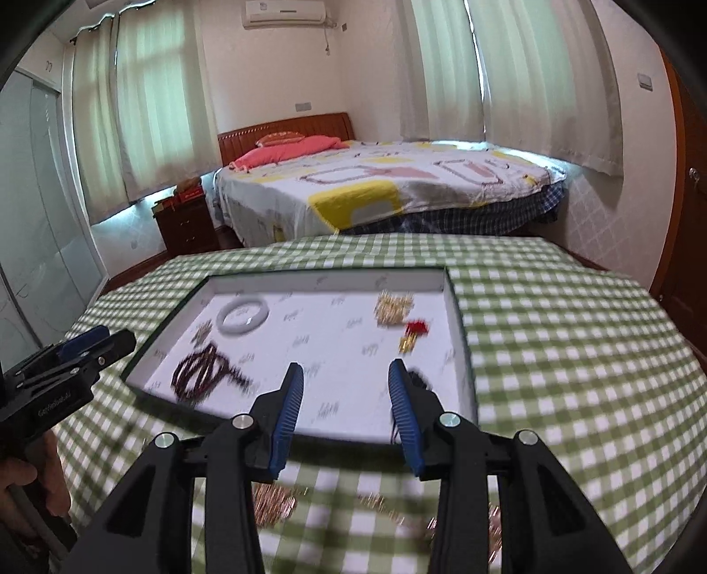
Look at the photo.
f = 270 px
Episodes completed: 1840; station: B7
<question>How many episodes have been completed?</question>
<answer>1840 episodes</answer>
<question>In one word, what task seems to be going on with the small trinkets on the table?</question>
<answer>Sorting</answer>
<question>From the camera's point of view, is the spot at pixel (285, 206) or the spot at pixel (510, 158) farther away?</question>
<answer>spot at pixel (510, 158)</answer>
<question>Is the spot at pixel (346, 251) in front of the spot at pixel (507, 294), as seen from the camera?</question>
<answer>No.</answer>
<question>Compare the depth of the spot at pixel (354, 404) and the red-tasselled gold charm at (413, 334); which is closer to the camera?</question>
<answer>spot at pixel (354, 404)</answer>
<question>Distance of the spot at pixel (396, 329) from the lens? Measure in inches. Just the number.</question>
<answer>11</answer>
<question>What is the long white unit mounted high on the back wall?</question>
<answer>An air conditioner</answer>
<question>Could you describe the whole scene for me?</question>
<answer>A table with a green and white checked cloth holds a shallow white tray with dark edges, with small trinkets in and around it. Dark gripper jaws with blue inner pads reach in from the bottom, and another gripper is held by a hand at the left. Behind the table is a bedroom with a large bed and pale green curtains.</answer>
